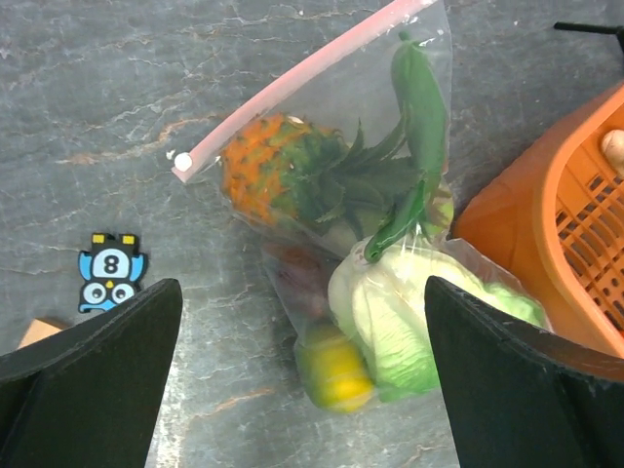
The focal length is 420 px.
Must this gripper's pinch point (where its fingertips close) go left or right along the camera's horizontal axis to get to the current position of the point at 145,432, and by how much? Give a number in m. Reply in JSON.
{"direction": "left", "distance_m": 0.043}

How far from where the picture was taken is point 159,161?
39.6 cm

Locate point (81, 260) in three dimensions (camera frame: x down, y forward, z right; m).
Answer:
(0.023, 0.354, -0.196)

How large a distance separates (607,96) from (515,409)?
308mm

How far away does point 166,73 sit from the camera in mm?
409

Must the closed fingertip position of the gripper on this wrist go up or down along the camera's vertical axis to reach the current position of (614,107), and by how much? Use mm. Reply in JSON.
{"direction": "up", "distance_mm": 106}

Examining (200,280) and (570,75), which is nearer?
(200,280)

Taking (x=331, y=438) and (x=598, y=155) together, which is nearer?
(x=331, y=438)

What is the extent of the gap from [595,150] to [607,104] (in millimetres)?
195

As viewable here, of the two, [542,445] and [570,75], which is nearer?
[542,445]

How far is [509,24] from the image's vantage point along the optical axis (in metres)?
0.491

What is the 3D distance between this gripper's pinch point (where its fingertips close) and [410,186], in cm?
13.5

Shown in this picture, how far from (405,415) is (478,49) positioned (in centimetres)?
40.3

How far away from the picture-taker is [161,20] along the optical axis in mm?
416

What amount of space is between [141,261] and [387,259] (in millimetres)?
223

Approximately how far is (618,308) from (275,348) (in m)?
0.361

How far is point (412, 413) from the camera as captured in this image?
0.404 meters

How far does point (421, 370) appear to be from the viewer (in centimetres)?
27.5

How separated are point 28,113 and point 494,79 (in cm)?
48.0

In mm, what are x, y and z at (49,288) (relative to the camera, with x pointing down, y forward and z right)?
(47, 363, -230)

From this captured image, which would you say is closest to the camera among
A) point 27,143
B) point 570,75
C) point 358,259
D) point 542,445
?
point 542,445

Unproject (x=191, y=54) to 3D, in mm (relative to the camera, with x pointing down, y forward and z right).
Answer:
(-179, 416, -120)

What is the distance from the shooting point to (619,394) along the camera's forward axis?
2.29 inches

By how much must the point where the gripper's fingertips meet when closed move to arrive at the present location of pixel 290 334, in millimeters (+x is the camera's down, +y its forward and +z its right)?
(75, 243, -17)

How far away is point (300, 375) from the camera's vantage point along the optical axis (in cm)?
38.8

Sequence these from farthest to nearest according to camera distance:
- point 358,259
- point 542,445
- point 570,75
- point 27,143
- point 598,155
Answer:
point 570,75
point 598,155
point 27,143
point 358,259
point 542,445

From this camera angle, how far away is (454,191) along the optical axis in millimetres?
446
